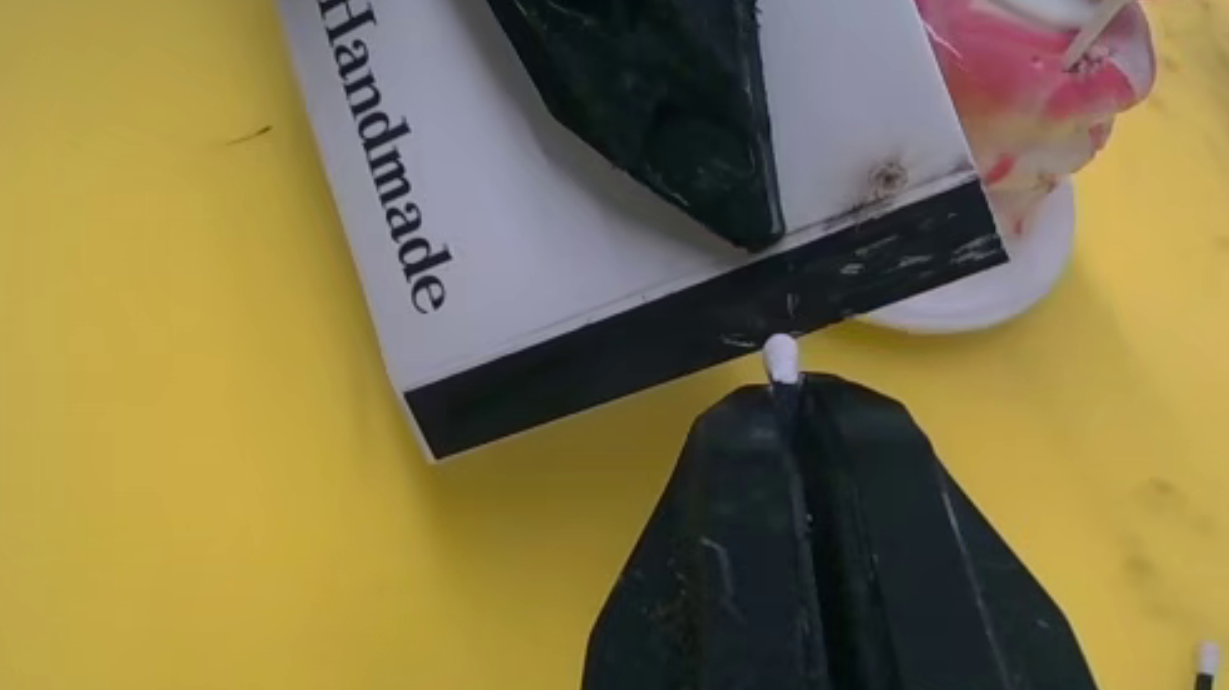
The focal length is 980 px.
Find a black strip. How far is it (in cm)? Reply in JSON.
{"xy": [939, 239], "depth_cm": 12.1}
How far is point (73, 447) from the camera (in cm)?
15.8
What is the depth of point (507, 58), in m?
0.138
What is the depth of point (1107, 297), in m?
0.273
